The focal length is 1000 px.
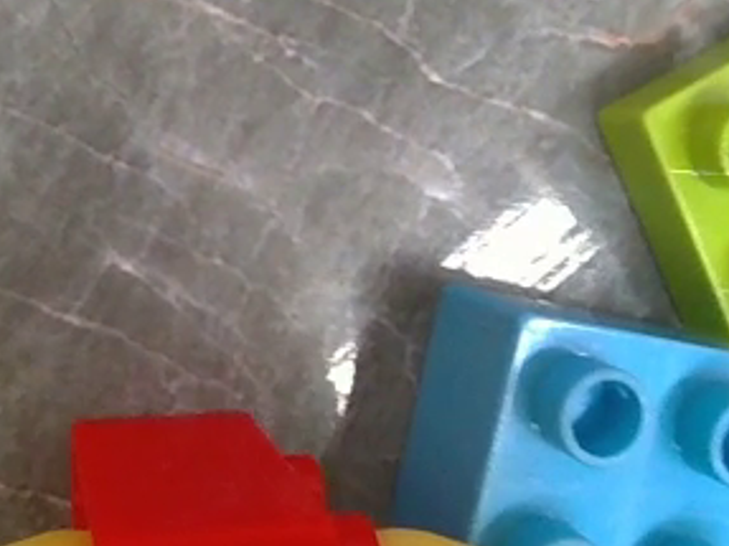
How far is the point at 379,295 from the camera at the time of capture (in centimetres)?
11.2

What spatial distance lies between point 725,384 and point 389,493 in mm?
37

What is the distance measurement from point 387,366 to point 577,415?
0.02 meters

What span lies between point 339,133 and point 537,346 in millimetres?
31

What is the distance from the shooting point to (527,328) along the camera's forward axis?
3.80 inches

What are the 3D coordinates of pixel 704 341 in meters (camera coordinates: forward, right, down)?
(0.108, 0.034, 0.007)

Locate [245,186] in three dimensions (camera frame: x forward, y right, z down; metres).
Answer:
(0.105, -0.013, -0.009)

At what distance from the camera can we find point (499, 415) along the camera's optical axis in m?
0.10

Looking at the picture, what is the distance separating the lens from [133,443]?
0.10m

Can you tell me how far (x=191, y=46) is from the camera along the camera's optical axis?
10.1cm

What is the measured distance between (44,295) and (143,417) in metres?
0.02

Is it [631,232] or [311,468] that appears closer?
[311,468]

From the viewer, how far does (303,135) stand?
10.7cm

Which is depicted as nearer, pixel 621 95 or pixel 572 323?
pixel 572 323

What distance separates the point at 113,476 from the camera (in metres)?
0.09

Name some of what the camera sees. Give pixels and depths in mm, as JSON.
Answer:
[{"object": "light blue lego", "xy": [603, 448], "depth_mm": 98}, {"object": "red lego", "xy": [184, 499], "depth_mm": 84}]

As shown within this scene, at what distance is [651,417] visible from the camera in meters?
0.10
